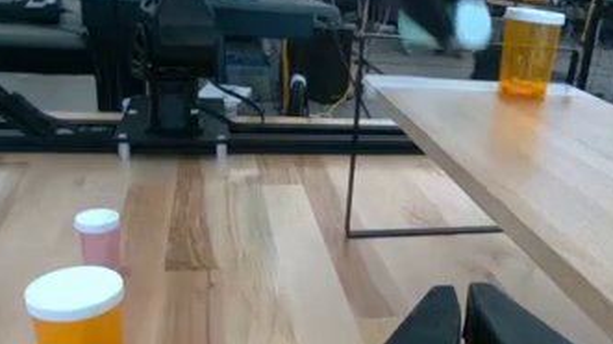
please estimate depth for the point at 519,130
Roughly is fine.
14 in.

What is the depth value of the point at 10,76? Roughly is fine.
45 in.

How much more distant from the viewpoint is the point at 189,19 than the point at 517,221? Roughly is fine.
18 in.

Depth of the point at 462,245 from the viewer? Roughly is fine.
21 in.

For the log: distance between the point at 189,19 and the point at 519,130? Roughly is fine.
17 in.

